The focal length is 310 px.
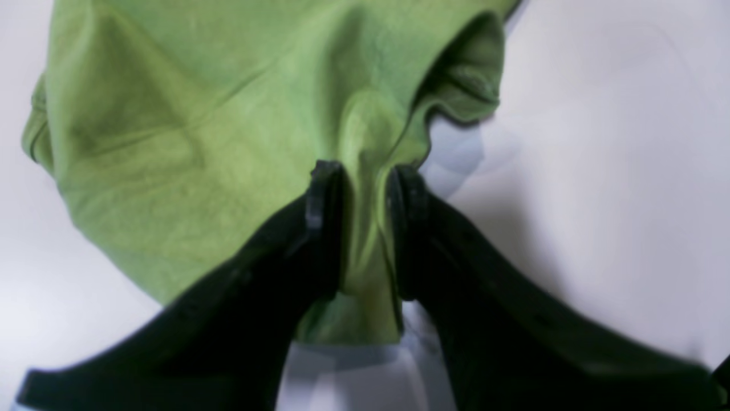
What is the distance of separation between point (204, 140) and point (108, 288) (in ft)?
0.24

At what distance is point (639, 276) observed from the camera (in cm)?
11.0

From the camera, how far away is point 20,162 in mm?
140

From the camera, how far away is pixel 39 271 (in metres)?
0.14

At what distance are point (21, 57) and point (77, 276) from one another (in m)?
0.11

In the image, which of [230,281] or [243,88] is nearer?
[230,281]

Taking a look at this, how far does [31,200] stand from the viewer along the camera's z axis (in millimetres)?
139

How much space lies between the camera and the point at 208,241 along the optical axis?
120mm

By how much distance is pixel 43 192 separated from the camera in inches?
5.43

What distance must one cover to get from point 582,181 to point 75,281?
211 mm

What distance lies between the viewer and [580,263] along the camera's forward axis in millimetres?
113

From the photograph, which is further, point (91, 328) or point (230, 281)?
point (91, 328)

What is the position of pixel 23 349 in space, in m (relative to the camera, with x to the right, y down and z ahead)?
(-0.158, 0.064, 0.137)

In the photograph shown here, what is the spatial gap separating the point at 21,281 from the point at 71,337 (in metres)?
0.04

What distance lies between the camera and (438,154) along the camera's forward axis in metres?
0.12

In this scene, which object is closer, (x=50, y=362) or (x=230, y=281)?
(x=230, y=281)

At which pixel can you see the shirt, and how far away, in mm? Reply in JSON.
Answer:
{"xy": [228, 115], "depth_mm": 130}

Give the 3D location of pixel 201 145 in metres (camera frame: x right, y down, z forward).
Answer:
(-0.071, -0.027, 0.129)
